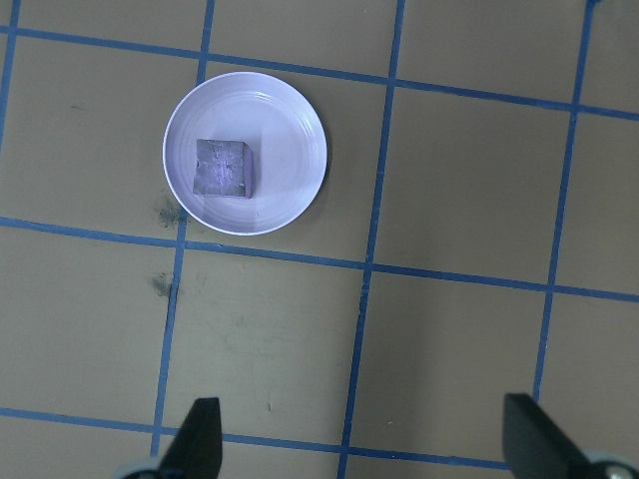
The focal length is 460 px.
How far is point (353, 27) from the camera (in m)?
0.59
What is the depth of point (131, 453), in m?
0.58
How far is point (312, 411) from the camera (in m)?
0.59
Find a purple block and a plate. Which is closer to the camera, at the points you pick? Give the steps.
Purple block: pixel (225, 162), depth ≈ 52.4 cm
Plate: pixel (254, 109), depth ≈ 58.3 cm
Comparison: 52.4 < 58.3
Closer: purple block
